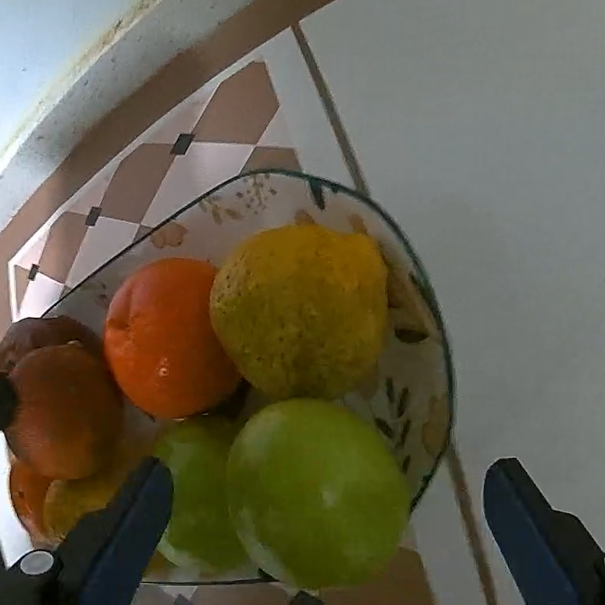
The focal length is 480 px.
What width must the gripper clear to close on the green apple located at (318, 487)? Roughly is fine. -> 5 centimeters
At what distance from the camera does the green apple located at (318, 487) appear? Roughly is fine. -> 12 centimeters
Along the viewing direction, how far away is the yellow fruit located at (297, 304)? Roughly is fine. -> 13 centimeters
